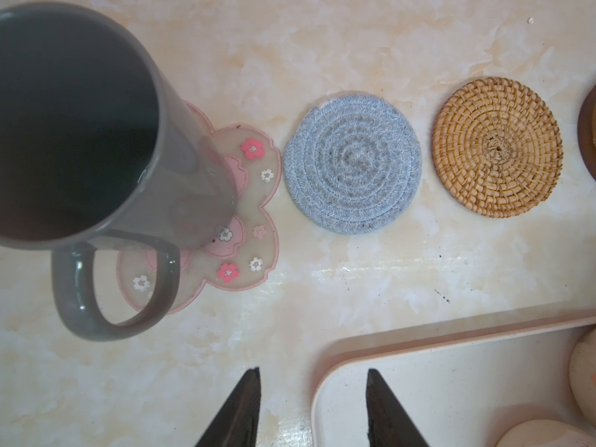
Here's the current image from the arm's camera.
Suppose the photo fades out column by column, beginning on the left. Is the grey cup gone before the middle of the picture?
[a] no [b] yes
=> [b]
If the grey cup is the target, is a rightward correction in the camera view the wrong move?
[a] no [b] yes
=> [b]
Gust hitting the tray at (430, 338) on its outward-facing side: would it move left or right in the photo?
[a] right [b] left
=> [b]
